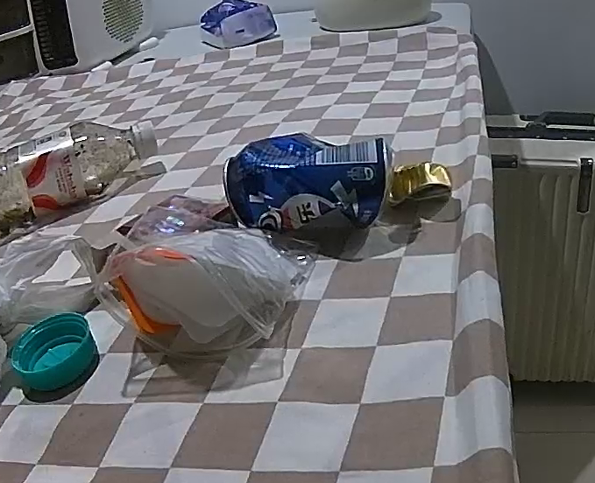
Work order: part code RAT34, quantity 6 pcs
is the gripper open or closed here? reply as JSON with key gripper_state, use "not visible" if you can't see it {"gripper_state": "not visible"}
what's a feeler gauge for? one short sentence A feeler gauge measures the width of small gaps between parts.
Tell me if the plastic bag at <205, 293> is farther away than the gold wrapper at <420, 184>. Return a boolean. false
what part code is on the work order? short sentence The part code is RAT34.
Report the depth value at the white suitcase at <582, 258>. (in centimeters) The depth is 105cm.
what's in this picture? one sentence It shows a table with a brown and white checked cloth, cluttered with a dented blue can on its side, a clear bottle, a teal lid and some clear plastic bags.
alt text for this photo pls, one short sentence A dented can, a bottle, a lid and plastic bags lie on a checkered tablecloth.
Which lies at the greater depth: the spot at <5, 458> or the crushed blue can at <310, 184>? The crushed blue can at <310, 184>.
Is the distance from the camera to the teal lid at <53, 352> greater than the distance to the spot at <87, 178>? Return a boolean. false
